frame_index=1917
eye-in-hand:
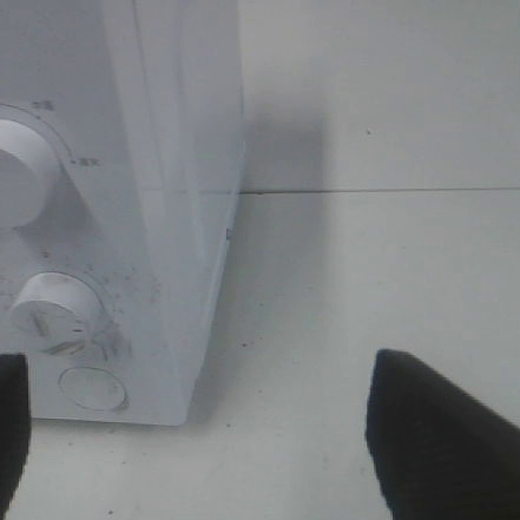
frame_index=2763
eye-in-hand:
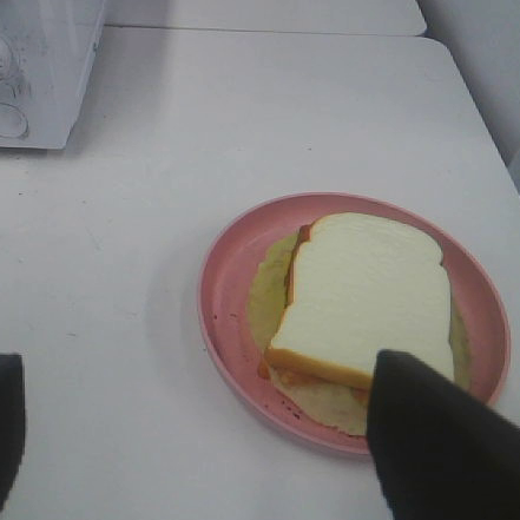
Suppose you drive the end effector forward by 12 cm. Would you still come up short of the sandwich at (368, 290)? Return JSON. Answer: {"value": true}
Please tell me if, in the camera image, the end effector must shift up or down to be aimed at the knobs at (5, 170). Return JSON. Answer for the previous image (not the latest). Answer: {"value": "up"}
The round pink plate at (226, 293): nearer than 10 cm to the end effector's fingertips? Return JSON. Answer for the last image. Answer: {"value": false}
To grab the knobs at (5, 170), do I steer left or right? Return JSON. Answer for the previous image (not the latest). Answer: {"value": "left"}
